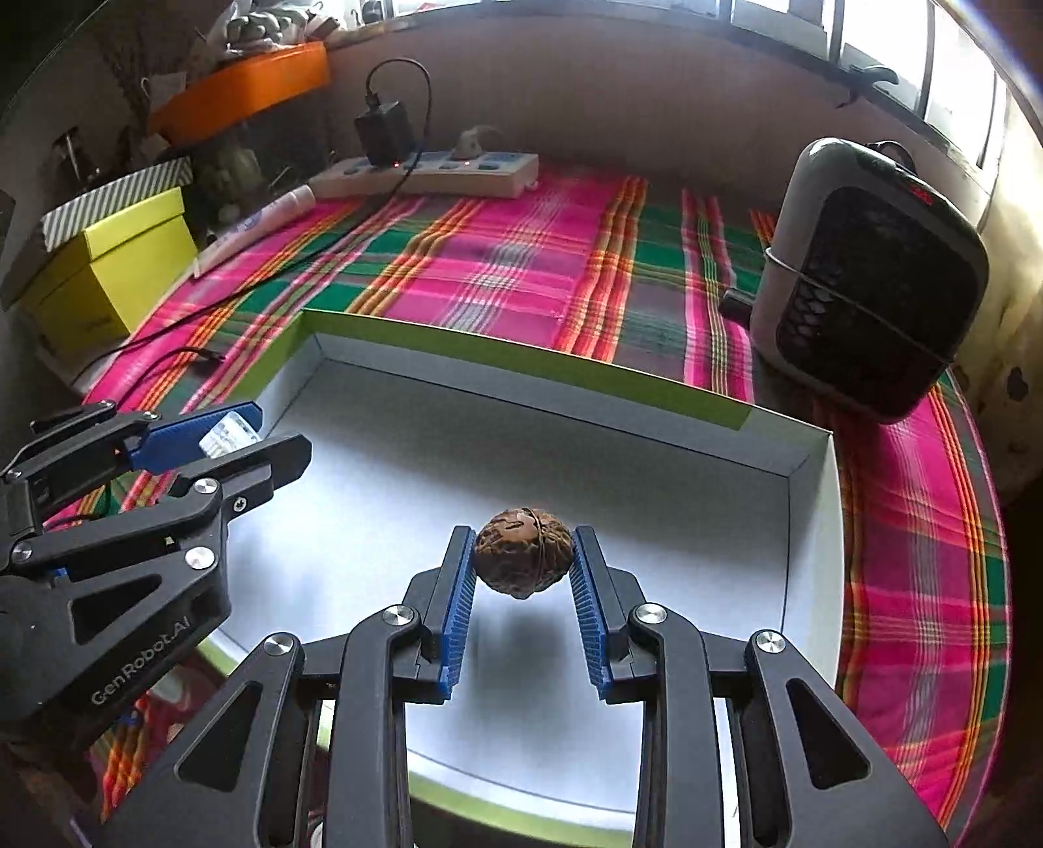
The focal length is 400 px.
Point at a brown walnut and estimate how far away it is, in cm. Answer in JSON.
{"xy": [523, 552], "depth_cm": 10.0}
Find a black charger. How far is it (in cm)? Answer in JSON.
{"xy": [384, 134], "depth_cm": 29.5}
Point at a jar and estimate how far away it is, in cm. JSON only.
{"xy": [229, 436], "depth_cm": 11.3}
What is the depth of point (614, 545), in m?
0.137
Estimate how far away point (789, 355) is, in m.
0.165
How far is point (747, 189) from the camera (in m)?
0.345
